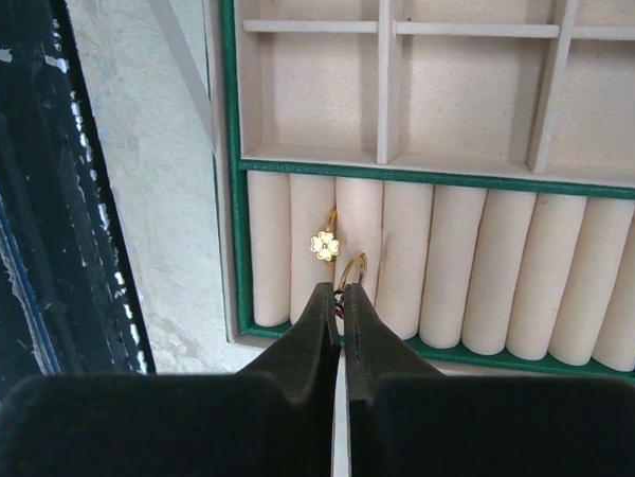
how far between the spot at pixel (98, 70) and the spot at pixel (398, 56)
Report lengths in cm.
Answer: The estimated distance from the spot at pixel (398, 56) to the spot at pixel (98, 70) is 14.9 cm.
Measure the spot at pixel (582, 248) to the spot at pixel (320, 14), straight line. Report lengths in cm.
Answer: The real-world distance between the spot at pixel (582, 248) and the spot at pixel (320, 14) is approximately 11.4 cm.
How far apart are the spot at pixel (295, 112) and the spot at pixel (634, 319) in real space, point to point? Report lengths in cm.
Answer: The vector from the spot at pixel (295, 112) to the spot at pixel (634, 319) has a length of 13.5 cm.
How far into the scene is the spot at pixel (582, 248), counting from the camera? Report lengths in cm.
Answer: The spot at pixel (582, 248) sits 14.3 cm from the camera.
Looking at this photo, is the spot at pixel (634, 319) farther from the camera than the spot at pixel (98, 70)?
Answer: nope
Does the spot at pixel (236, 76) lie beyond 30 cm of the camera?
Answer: nope
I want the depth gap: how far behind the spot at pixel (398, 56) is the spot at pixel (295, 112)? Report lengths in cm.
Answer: The spot at pixel (295, 112) is farther from the camera than the spot at pixel (398, 56) by 2.1 cm.
